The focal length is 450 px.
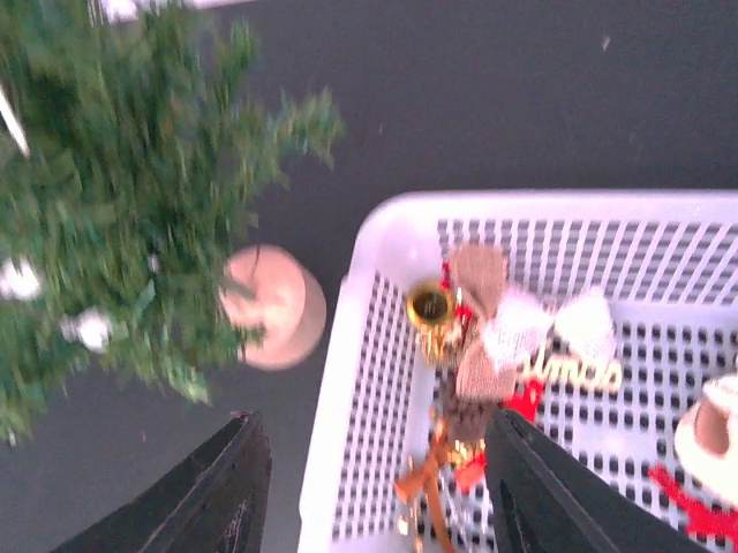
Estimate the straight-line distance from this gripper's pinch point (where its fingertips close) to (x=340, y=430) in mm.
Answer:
176

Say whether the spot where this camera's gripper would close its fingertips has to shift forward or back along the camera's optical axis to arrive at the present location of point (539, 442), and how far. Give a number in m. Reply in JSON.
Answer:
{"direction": "back", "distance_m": 0.022}

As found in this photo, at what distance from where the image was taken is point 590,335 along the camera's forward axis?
306mm

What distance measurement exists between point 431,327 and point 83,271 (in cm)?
23.1

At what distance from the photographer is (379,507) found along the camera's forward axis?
29.3cm

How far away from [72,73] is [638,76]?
44.2 centimetres

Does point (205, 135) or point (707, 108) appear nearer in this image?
point (205, 135)

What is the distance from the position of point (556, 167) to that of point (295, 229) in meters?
0.247

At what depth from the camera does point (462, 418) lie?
309mm

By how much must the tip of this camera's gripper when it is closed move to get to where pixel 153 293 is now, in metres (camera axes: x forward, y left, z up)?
(0.092, 0.091, 0.027)

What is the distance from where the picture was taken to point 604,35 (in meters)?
0.430

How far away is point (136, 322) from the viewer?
7.07 inches

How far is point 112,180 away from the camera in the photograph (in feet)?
0.596

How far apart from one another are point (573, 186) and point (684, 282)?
0.124 meters

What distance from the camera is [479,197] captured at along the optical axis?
0.945ft

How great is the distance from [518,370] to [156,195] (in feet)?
0.830

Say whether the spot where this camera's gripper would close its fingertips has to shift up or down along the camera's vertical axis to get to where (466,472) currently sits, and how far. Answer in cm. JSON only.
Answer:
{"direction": "down", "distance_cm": 10.4}

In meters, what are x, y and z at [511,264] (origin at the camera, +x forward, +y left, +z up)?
(0.322, -0.105, 0.010)

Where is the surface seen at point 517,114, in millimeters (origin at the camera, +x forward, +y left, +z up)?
(424, -144, 154)

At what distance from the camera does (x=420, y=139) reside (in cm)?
44.4

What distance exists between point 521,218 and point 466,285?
0.055m

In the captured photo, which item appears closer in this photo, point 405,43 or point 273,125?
point 273,125

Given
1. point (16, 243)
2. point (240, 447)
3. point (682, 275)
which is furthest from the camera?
point (682, 275)

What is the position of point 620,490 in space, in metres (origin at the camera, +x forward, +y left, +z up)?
(0.294, -0.169, -0.140)

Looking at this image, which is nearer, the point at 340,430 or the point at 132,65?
the point at 132,65

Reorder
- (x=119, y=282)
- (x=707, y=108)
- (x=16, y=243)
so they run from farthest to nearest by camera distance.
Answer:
(x=707, y=108) > (x=119, y=282) > (x=16, y=243)

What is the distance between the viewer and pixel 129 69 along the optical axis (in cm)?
18.5
